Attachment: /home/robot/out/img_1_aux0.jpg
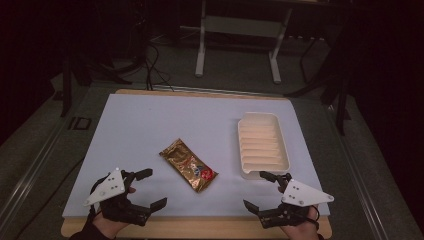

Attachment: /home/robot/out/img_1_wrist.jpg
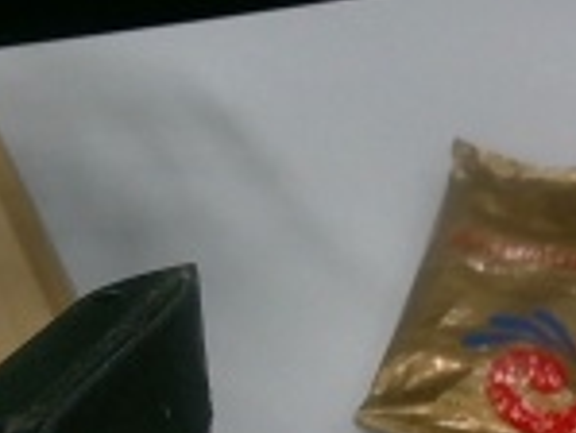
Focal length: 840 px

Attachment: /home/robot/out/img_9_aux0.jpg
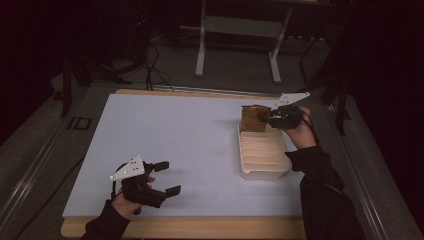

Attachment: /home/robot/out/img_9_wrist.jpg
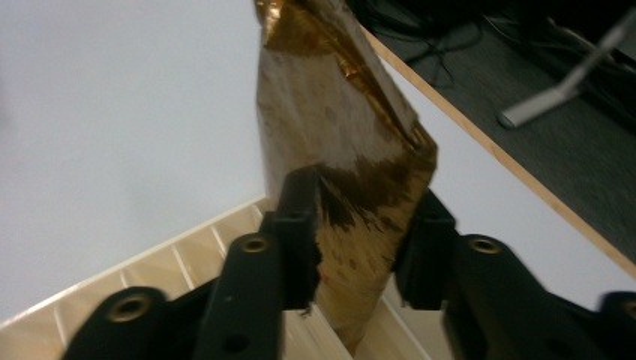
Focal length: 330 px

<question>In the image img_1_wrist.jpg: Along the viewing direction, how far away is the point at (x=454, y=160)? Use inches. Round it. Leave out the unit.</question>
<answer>17</answer>
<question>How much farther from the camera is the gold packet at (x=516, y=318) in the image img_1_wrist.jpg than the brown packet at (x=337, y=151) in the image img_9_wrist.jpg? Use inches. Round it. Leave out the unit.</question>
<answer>9</answer>
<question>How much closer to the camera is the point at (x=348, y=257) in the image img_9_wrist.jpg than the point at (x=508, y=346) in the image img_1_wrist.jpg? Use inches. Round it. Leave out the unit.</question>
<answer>8</answer>
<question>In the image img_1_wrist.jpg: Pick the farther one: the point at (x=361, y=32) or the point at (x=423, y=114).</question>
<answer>point at (x=361, y=32)</answer>
